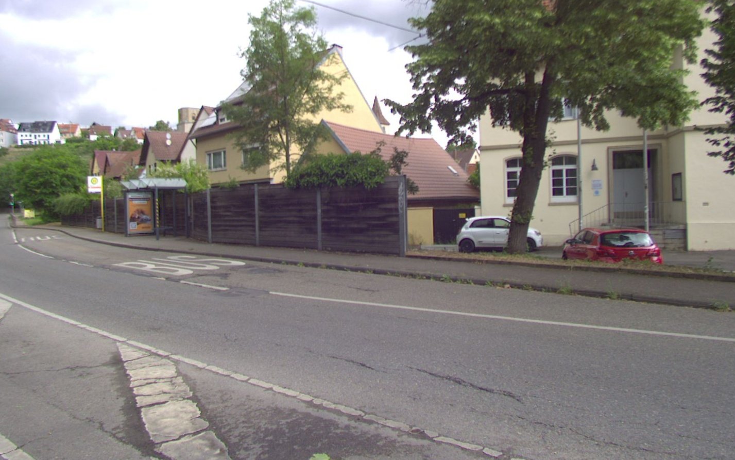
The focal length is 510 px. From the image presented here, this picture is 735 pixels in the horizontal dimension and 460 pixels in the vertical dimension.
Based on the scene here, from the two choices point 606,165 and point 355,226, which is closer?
point 355,226

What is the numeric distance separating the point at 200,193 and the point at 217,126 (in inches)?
697

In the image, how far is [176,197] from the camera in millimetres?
24290

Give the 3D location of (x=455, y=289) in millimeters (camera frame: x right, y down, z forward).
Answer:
(1546, 1026, 9512)

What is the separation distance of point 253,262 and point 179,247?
18.5ft

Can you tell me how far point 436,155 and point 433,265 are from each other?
26.8 metres

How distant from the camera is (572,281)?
9.30 meters

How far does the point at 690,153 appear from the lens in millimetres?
20909

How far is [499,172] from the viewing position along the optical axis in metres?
25.3

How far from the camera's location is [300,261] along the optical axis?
43.4ft

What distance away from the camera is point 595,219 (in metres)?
24.2

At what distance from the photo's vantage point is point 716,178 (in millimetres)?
20714

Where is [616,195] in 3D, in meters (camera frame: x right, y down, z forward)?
(11.24, -1.57, 24.75)

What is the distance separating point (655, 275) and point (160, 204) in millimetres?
22279

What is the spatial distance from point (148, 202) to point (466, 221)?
52.2 feet

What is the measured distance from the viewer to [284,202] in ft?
53.7

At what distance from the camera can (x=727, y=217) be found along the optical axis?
68.0 feet

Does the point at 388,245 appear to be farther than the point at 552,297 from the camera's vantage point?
Yes

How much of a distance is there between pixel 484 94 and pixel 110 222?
78.3 feet

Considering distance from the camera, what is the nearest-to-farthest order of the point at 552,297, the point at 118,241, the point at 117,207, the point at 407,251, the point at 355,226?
the point at 552,297 < the point at 407,251 < the point at 355,226 < the point at 118,241 < the point at 117,207

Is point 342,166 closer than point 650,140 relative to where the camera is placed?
Yes

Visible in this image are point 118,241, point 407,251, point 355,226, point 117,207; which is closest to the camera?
point 407,251

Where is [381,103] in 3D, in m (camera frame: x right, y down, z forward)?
(0.39, -3.65, 15.28)
